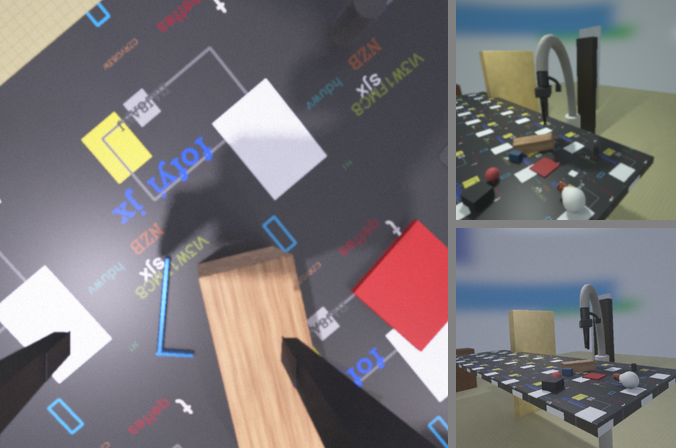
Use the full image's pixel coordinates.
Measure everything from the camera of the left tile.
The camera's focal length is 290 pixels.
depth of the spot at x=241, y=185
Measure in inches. 8.6 inches
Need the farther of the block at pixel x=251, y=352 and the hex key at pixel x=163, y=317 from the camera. the hex key
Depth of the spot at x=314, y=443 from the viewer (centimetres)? 18.8 centimetres
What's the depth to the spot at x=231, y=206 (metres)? 0.220 metres
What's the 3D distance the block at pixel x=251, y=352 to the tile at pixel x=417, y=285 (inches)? 5.7 inches
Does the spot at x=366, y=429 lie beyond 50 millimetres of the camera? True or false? true
